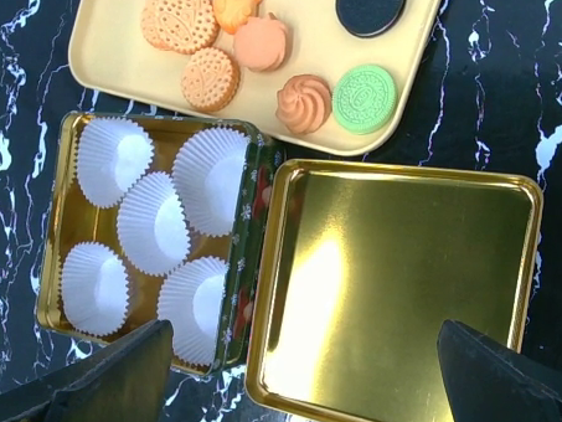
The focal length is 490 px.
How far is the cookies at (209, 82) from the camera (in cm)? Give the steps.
Actual size ~ 4.7 cm
Opposite edges: (200, 110), (220, 50)
Size in pixels = sqrt((220 - 200)**2 + (110 - 50)**2) = 63 px
Depth = focal length * actual size / size in pixels = 490 * 4.7 / 63 = 36.6 cm
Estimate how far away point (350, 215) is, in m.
0.33
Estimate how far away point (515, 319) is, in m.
0.29
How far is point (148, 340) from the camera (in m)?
0.13
